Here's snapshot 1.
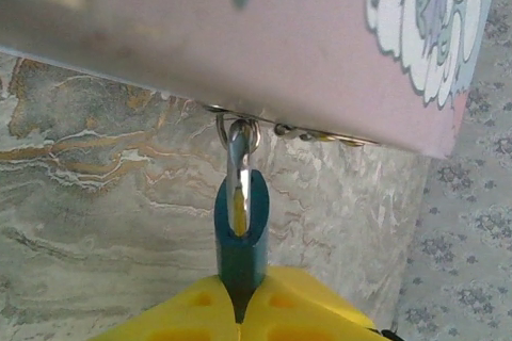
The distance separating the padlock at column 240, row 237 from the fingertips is two centimetres.
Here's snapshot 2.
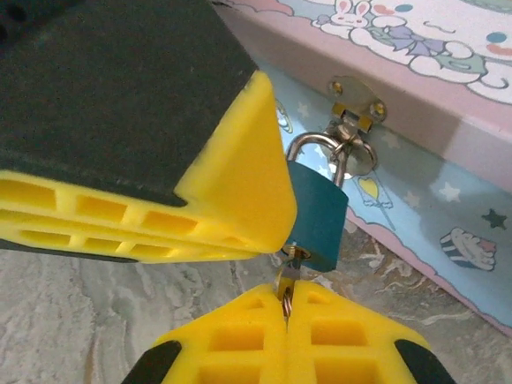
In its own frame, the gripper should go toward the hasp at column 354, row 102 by two centimetres to the right and five centimetres up.
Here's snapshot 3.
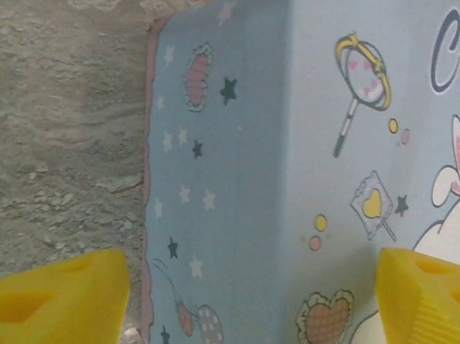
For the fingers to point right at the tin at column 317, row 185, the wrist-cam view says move up.
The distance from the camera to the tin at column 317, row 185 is eight centimetres.
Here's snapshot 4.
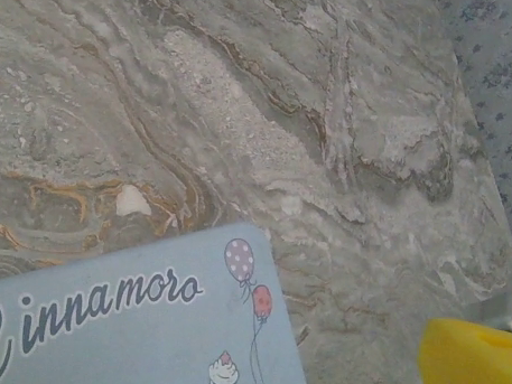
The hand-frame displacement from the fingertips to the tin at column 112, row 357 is three centimetres to the left, three centimetres down and three centimetres forward.
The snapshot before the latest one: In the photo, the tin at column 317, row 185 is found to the right of the gripper.
